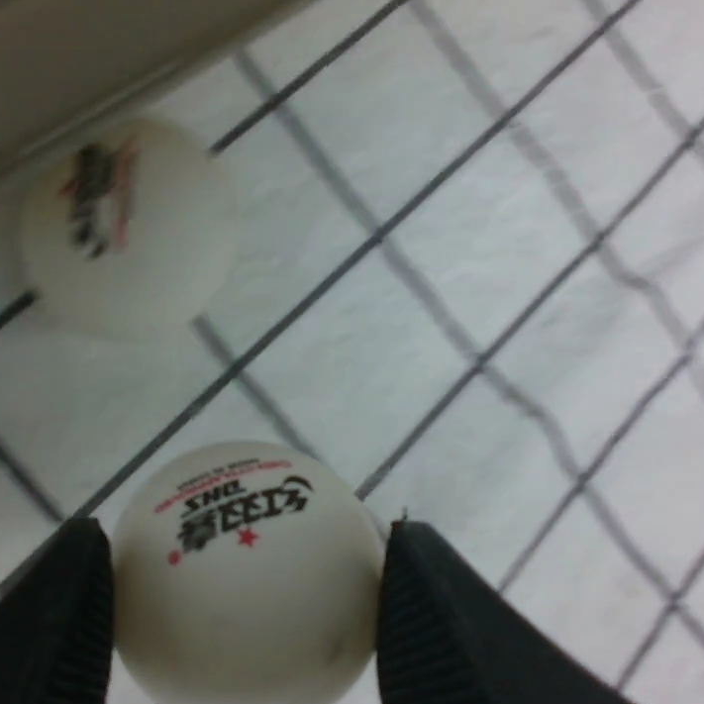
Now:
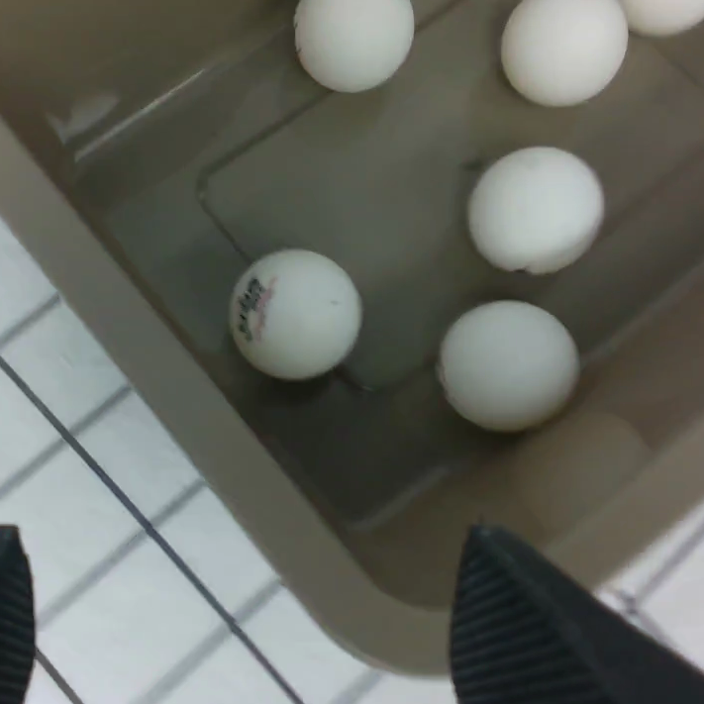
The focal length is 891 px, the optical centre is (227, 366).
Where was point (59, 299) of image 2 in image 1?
out of view
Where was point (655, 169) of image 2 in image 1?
out of view
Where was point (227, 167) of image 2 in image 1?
out of view
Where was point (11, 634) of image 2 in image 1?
on the gripper
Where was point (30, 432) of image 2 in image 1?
out of view
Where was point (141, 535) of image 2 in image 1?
out of view
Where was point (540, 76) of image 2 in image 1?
out of view
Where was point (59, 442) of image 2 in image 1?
out of view
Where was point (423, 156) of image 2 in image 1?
out of view
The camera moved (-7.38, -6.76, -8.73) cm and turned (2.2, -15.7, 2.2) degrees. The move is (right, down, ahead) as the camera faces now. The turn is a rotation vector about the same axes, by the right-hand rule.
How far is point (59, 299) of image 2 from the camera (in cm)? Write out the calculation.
In image 1: out of view, so can't triangulate
Estimated depth ≈ 29.2 cm
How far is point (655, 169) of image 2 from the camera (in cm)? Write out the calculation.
In image 1: out of view, so can't triangulate
Estimated depth ≈ 31.1 cm
